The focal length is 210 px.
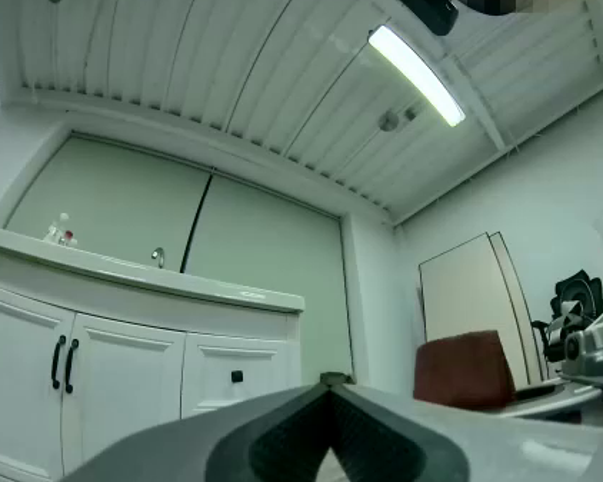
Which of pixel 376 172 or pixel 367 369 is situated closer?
pixel 367 369

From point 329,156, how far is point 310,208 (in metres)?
0.69

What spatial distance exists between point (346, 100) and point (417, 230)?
1975mm

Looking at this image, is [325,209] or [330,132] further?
[325,209]

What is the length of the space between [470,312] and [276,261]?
1979 millimetres

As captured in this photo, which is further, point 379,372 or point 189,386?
point 379,372

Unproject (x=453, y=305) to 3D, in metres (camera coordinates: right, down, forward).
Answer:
(1.519, 0.606, 1.770)

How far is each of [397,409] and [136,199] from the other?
2365 millimetres

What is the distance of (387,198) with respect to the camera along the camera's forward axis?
3.06 meters

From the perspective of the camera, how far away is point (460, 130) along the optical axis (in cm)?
203.4

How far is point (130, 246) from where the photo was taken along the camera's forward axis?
5.094 ft

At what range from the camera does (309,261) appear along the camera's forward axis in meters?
2.38

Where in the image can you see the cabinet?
[107, 353]

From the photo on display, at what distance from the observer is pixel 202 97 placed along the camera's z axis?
1983 millimetres

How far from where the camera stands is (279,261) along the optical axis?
2.18 m

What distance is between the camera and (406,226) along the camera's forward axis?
10.235ft

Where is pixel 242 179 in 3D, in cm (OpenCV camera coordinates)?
(-69.5, -72.7, 251.1)

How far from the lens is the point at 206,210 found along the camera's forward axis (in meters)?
2.08
